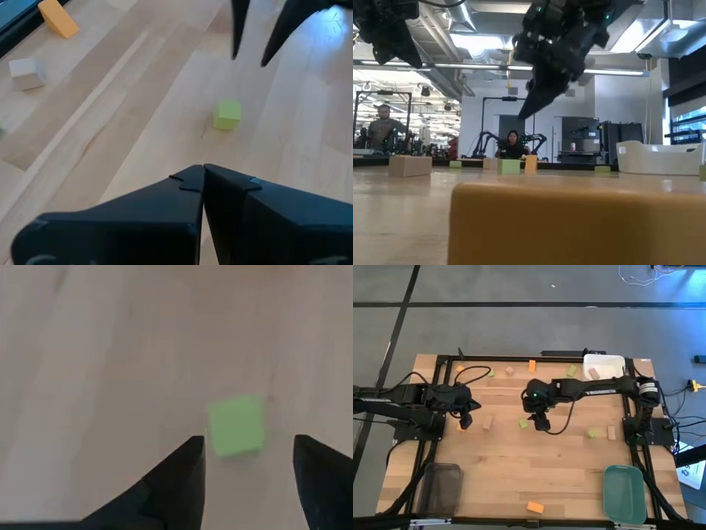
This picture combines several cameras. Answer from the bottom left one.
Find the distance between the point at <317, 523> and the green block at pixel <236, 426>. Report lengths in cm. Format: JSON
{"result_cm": 11.7}
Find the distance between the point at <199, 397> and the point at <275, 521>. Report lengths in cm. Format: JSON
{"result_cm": 9.0}
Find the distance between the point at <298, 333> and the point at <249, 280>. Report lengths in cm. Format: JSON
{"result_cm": 5.3}
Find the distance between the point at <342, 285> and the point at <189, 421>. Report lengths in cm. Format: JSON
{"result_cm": 14.5}
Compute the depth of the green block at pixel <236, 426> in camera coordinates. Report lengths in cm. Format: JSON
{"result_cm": 20.0}
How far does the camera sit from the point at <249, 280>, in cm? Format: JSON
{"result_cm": 22.9}
